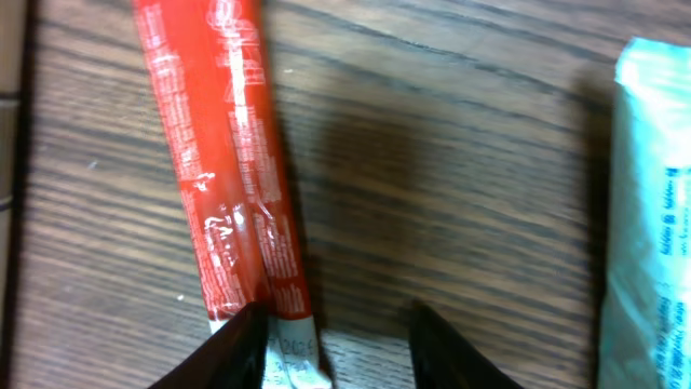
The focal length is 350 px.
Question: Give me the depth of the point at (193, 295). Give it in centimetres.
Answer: 10.2 cm

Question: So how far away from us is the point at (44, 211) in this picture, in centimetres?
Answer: 10.2 cm

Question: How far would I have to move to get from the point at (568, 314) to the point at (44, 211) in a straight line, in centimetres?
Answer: 15.1 cm

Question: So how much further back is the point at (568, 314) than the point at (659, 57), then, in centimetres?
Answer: 2.8 cm

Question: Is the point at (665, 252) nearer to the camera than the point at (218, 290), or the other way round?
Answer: the point at (665, 252)

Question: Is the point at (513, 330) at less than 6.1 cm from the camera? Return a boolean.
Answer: false

